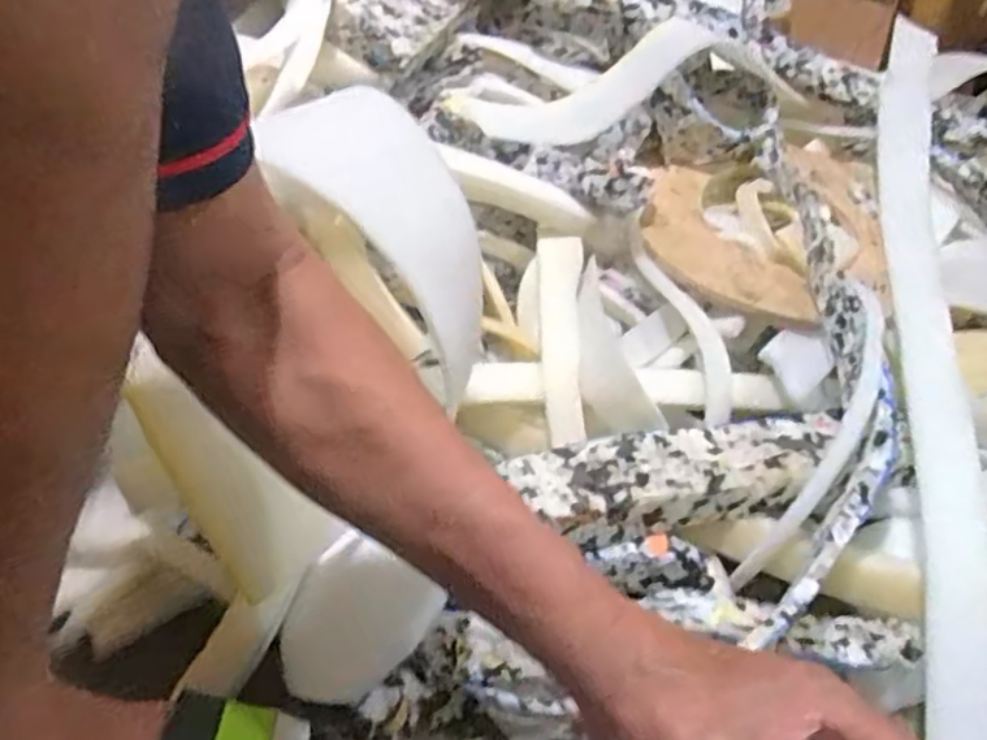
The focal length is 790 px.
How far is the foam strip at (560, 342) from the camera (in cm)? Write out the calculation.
Endpoints: (559, 236), (562, 446)
True size ≈ 16.6 cm
Size in the image = sqrt((562 - 559)^2 + (446 - 236)^2) = 210 px
Distance from the camera = focal length * true size / size in the image = 790 * 16.6 / 210 = 62.4 cm
